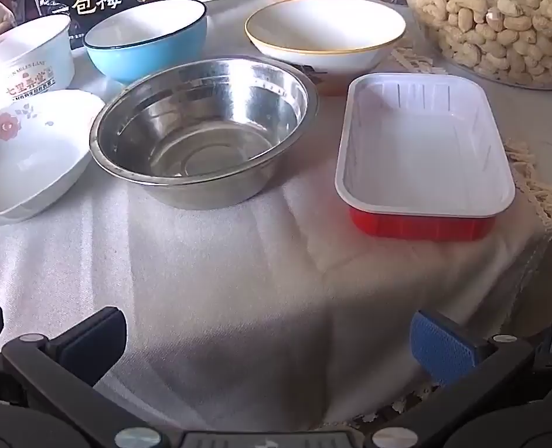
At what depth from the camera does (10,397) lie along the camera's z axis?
0.072 m

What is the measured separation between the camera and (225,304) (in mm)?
262

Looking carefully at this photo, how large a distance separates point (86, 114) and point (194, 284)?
0.222 meters

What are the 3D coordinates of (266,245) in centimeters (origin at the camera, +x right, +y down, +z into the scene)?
(-0.6, 1.4, 29.0)

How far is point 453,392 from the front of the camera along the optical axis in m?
0.068

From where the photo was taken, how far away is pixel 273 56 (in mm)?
363

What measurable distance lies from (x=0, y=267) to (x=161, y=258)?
0.138 meters

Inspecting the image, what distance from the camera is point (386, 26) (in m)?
0.395

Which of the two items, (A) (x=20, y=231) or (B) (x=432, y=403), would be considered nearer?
(B) (x=432, y=403)

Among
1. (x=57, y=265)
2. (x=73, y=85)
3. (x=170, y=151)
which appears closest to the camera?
(x=57, y=265)

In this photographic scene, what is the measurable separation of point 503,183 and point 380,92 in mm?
155

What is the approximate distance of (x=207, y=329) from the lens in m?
0.251

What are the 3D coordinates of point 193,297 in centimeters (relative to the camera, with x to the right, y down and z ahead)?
(-5.1, 4.6, 26.6)

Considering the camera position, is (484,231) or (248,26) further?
(248,26)

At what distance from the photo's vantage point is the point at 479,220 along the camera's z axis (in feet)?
0.837

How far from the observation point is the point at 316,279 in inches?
10.59

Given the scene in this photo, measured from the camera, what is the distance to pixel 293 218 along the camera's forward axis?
1.002 feet

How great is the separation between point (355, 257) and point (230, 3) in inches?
21.19

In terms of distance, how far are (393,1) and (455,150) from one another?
36.8cm

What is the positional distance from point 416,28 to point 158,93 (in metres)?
0.358

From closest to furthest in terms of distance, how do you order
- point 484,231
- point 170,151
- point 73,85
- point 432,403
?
point 432,403
point 484,231
point 170,151
point 73,85

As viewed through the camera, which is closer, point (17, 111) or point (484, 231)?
point (484, 231)

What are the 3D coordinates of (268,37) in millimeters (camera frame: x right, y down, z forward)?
(-7, -187, 411)
